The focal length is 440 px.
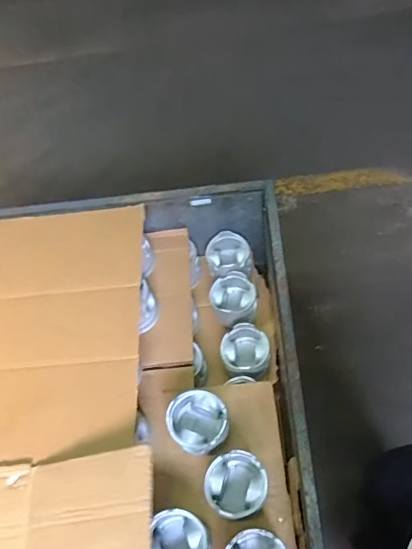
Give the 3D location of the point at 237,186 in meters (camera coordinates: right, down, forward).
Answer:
(0.063, -0.160, 0.870)

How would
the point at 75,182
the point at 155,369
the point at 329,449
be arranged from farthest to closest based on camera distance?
the point at 75,182 → the point at 329,449 → the point at 155,369

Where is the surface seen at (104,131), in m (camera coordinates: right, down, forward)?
(-0.490, -0.683, 2.384)

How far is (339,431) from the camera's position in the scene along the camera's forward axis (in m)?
1.229

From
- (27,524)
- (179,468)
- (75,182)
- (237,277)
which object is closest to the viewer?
(27,524)

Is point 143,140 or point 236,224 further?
point 143,140

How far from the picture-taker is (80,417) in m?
0.669

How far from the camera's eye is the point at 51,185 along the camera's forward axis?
7.449ft

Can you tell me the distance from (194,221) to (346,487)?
820 millimetres

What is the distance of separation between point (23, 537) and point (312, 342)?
3.365 feet

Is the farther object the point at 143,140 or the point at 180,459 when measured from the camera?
the point at 143,140

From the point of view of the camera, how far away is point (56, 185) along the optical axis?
2303mm

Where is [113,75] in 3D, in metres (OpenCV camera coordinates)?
(-0.413, -0.893, 2.265)

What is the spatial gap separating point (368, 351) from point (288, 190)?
701 millimetres

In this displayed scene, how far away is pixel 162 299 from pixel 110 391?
24.4 centimetres

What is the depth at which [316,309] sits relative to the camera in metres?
1.427

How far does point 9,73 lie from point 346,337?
2034 mm

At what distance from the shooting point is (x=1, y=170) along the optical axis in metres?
2.090

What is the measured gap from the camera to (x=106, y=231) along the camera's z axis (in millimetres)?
908

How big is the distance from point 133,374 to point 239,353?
0.234 metres

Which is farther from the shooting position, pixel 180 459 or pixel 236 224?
pixel 236 224

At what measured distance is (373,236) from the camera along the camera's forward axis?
1563mm

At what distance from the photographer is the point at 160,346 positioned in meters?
0.840
